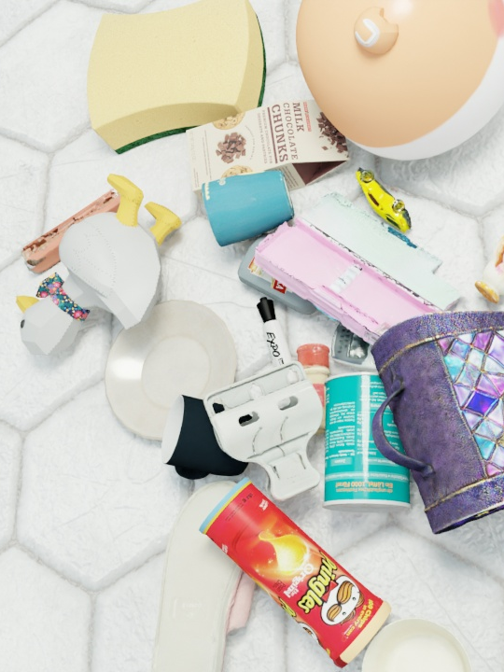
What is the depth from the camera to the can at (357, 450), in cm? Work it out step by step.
Edges: (367, 373), (367, 511)
True size across the line of sight ~ 15.8 cm
Size in the image = 511 - 373 = 138 px
Focal length ~ 860 px
Distance from the camera = focal length * true size / size in the image = 860 * 15.8 / 138 = 98.5 cm
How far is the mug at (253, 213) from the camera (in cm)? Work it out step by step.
Edges: (206, 215), (289, 193)
True size across the line of sight ~ 11.1 cm
Size in the image = sqrt((289 - 206)**2 + (215 - 193)**2) = 86 px
Distance from the camera = focal length * true size / size in the image = 860 * 11.1 / 86 = 111.0 cm
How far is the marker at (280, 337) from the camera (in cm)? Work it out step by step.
Edges: (265, 297), (284, 367)
True size across the line of sight ~ 9.3 cm
Size in the image = sqrt((284 - 265)**2 + (367 - 297)**2) = 73 px
Distance from the camera = focal length * true size / size in the image = 860 * 9.3 / 73 = 109.6 cm
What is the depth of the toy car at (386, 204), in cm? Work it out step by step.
Edges: (355, 173), (410, 228)
True size across the line of sight ~ 9.9 cm
Size in the image = sqrt((410 - 355)**2 + (228 - 173)**2) = 78 px
Distance from the camera = focal length * true size / size in the image = 860 * 9.9 / 78 = 109.2 cm
